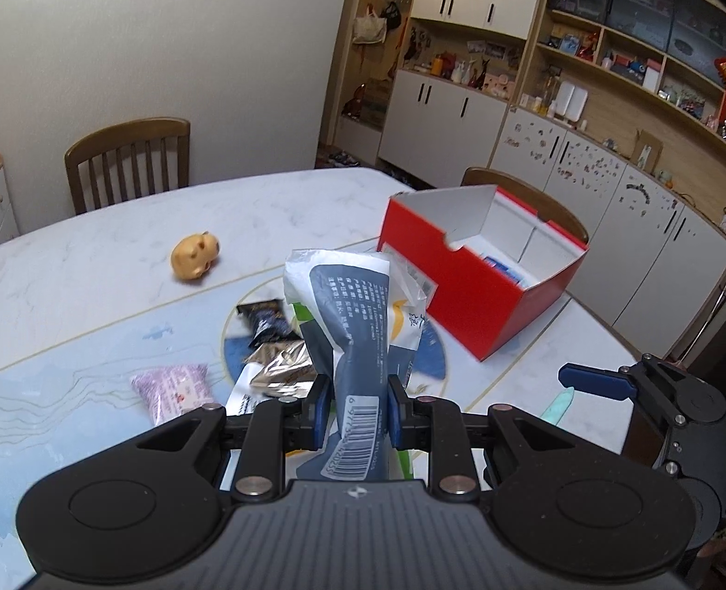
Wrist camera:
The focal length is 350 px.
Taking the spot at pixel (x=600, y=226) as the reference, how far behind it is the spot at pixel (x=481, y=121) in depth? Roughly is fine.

360 mm.

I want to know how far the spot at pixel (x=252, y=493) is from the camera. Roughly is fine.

56 mm.

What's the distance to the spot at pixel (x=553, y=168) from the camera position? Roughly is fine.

1779 mm.

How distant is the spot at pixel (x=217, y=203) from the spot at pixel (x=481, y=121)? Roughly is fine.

2056 mm.

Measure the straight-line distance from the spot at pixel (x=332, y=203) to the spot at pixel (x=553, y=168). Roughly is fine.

1770 mm.

